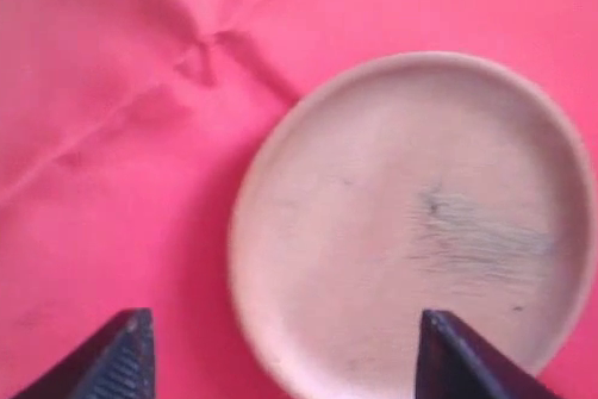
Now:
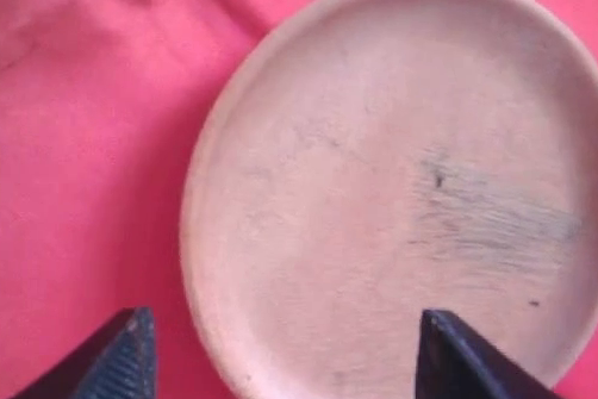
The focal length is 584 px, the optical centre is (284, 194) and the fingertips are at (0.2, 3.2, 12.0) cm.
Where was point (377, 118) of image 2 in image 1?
[382, 162]
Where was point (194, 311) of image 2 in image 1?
[235, 309]
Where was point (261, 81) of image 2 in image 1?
[291, 137]
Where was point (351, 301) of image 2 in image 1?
[362, 303]
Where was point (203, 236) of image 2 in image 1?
[244, 251]
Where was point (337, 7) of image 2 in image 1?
[350, 81]
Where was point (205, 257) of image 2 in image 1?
[245, 267]
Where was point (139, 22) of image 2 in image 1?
[208, 98]
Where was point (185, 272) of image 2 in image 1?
[229, 278]
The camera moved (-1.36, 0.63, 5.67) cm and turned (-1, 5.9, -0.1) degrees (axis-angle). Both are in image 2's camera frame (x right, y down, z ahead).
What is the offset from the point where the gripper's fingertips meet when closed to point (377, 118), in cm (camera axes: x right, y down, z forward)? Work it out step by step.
In image 1: (382, 162)
Lens distortion: small
Without the rotation = (382, 162) rotated by (1, -5.9, 0.1) degrees = (321, 152)
Parallax in x = 321 - 377 = -56 px
Pixels from centre = 321 - 284 = 37 px
Depth = (focal length · move right - pixels from centre · move ahead) / parallax = (584 · (-1.36) - 37 · 5.67) / (-56) = (-794.24 - 209.79) / (-56) = -1004.03 / (-56) = 17.9 cm
Right of the camera = (x - centre x) · depth / focal length = (377 - 284) · 17.9 / 584 = 2.9 cm
Down from the camera = (y - centre y) · depth / focal length = (118 - 194) · 17.9 / 584 = -2.3 cm
From the fingertips = (right, down, depth) - fingertips = (2.9, -2.3, 17.9) - (0.2, 3.2, 12.0) = (2.7, -5.5, 5.9) cm
Between the fingers? no
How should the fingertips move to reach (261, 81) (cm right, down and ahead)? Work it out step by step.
In image 1: (291, 137)
Lens distortion: small
Without the rotation = (291, 137) rotated by (1, -5.9, 0.1) degrees = (231, 126)
Parallax in y = 126 - 81 = 45 px
Pixels from centre = 126 - 194 = -68 px
Depth = (focal length · move down - pixels from centre · move ahead) / parallax = (584 · 0.63 - (-68) · 5.67) / 45 = (367.92 - (-385.56)) / 45 = 753.48 / 45 = 16.7 cm
Right of the camera = (x - centre x) · depth / focal length = (261 - 284) · 16.7 / 584 = -0.7 cm
Down from the camera = (y - centre y) · depth / focal length = (81 - 194) · 16.7 / 584 = -3.2 cm
From the fingertips = (right, down, depth) - fingertips = (-0.7, -3.2, 16.7) - (0.2, 3.2, 12.0) = (-0.9, -6.4, 4.7) cm
Between the fingers? no
